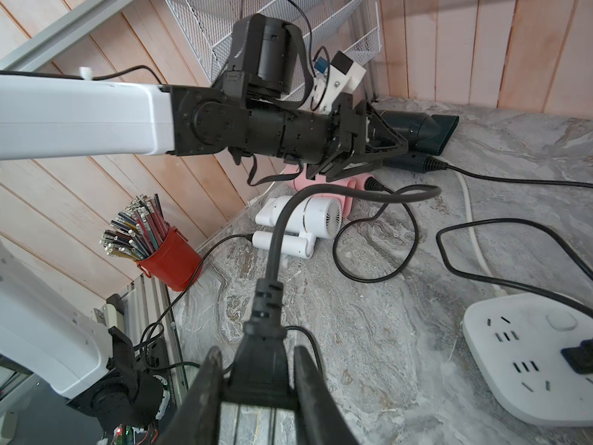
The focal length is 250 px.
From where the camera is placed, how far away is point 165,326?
0.459m

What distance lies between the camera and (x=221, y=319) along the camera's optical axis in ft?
1.411

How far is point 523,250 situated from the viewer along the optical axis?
343 millimetres

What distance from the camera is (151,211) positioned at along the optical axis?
424 millimetres

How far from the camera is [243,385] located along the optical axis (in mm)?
82

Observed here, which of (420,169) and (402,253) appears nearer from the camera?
(402,253)

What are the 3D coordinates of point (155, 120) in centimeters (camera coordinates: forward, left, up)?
(19.2, 11.8, 8.0)

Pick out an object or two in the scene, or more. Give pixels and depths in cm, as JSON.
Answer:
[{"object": "black dryer", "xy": [415, 127], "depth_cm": 47.8}, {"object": "white power strip", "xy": [554, 386], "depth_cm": 24.3}, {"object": "tabletop", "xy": [400, 346], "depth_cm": 32.0}, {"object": "white dryer", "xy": [318, 217], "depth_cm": 41.6}]

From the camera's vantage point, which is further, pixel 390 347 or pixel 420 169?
pixel 420 169

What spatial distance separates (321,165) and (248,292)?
0.261 m

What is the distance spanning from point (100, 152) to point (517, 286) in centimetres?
44.1

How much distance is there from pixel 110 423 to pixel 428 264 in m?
0.448

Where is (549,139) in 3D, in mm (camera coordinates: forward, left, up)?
(427, -369, 114)

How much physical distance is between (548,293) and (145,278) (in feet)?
2.300

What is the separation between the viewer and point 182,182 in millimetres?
536

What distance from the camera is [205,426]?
61mm

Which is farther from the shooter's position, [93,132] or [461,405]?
[461,405]

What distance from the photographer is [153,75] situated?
0.440 metres
